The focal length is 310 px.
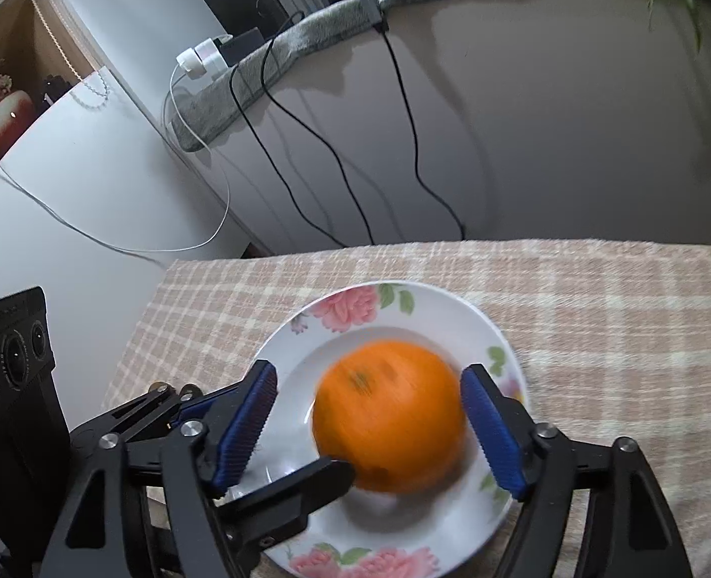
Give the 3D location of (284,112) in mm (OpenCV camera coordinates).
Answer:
(-99, -238, 364)

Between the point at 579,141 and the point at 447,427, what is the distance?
33.9 centimetres

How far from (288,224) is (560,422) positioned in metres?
0.553

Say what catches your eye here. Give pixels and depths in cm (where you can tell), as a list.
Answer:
- beige checked tablecloth (616,331): 13.0 cm
- white floral plate (400,568)

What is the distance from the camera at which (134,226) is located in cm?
43.1

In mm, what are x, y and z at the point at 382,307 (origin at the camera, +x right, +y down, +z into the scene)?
(17, 11, 189)

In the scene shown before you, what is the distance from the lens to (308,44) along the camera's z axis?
255 millimetres

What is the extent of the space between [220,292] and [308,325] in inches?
7.31

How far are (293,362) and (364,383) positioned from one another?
0.307 feet

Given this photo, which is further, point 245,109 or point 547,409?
point 245,109

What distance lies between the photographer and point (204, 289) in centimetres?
36.7

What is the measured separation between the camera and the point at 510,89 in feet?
0.796

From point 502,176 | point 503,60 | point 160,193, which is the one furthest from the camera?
point 160,193

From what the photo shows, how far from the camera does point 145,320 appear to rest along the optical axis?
0.422 m

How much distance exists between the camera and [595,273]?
15.5cm

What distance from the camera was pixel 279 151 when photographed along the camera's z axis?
43.0 cm

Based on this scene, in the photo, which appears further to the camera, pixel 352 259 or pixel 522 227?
pixel 522 227

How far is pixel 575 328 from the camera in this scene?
14.6 cm
